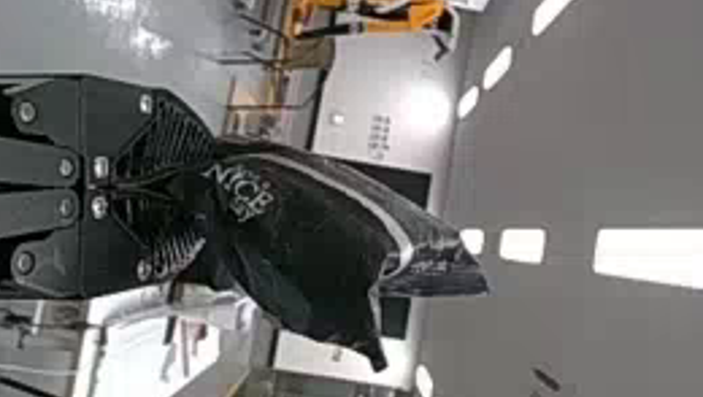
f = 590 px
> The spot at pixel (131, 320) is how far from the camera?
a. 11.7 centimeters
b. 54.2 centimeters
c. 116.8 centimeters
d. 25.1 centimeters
c
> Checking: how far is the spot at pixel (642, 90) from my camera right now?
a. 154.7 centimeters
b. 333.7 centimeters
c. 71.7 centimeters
b
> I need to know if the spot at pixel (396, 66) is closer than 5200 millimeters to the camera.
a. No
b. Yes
a
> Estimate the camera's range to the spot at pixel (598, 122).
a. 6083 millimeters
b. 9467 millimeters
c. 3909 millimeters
c
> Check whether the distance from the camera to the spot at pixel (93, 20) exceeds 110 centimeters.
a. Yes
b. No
a
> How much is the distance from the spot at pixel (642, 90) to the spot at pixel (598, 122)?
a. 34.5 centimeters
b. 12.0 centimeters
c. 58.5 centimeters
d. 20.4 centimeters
c
